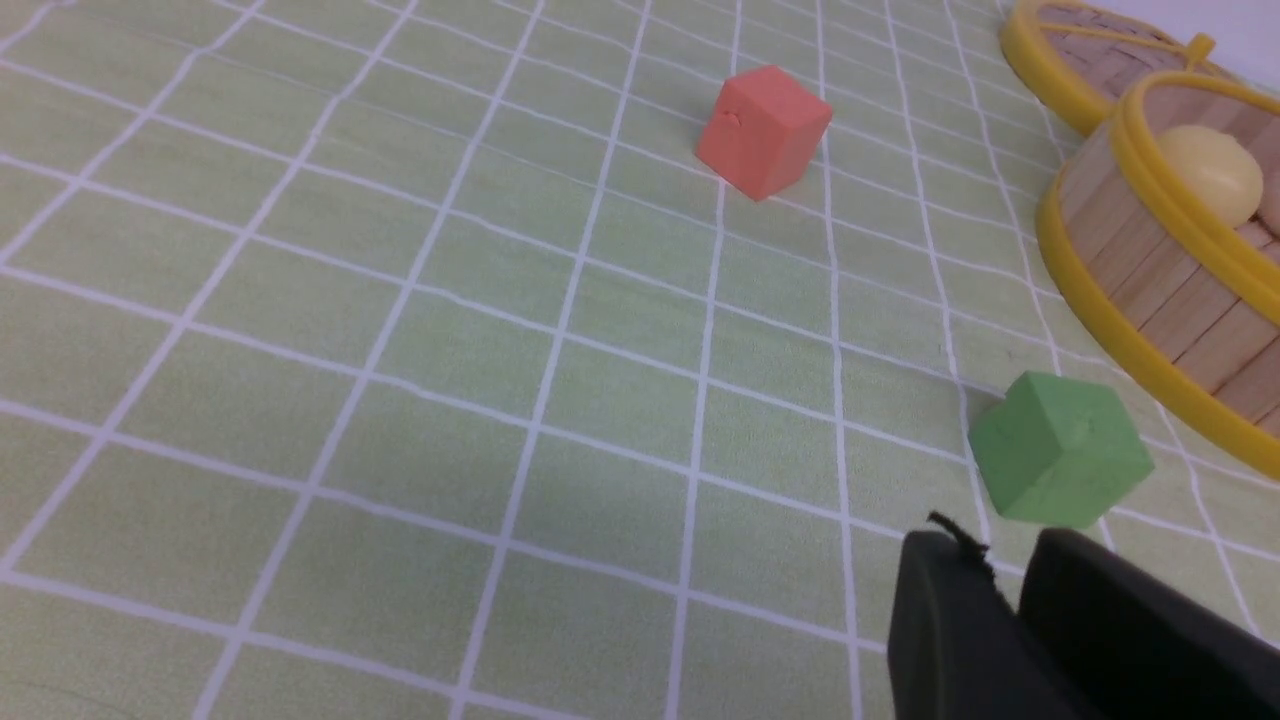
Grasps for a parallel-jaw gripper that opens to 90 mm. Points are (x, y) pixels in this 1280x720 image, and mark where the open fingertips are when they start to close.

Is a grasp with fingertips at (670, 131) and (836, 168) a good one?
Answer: Yes

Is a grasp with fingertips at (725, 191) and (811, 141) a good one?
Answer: Yes

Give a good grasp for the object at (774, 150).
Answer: [[706, 113], [805, 192]]

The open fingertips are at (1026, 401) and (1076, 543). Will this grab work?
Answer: Yes

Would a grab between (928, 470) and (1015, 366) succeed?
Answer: No

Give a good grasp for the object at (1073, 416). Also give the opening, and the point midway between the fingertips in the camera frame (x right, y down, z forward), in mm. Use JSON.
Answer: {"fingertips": [[971, 488], [1140, 533]], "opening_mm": 62, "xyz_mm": [131, 45, 287]}

